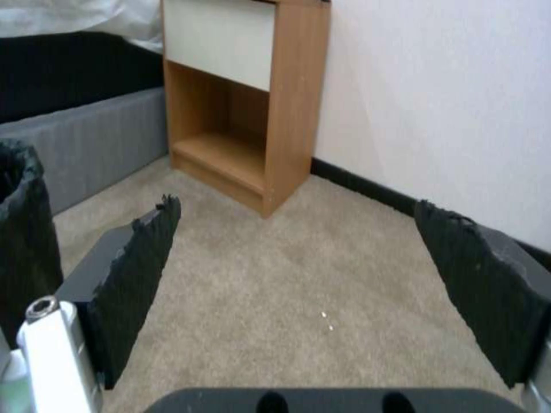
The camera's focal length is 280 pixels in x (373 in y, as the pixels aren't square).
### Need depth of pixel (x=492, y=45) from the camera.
The distance between the lens and pixel (x=492, y=45) is 27.2 inches.

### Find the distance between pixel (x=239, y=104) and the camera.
By my estimate, pixel (x=239, y=104) is 44.7 inches from the camera.

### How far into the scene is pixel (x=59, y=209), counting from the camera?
Pixel (x=59, y=209) sits 28.8 inches from the camera.

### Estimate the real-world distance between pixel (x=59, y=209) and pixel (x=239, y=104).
Pixel (x=59, y=209) and pixel (x=239, y=104) are 26.0 inches apart.

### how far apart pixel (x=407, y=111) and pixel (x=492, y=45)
A string stretched from pixel (x=407, y=111) to pixel (x=492, y=45) would measure 8.7 inches.

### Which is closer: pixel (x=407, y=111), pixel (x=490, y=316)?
Pixel (x=407, y=111) and pixel (x=490, y=316) differ in depth, and the closer of them is pixel (x=490, y=316).

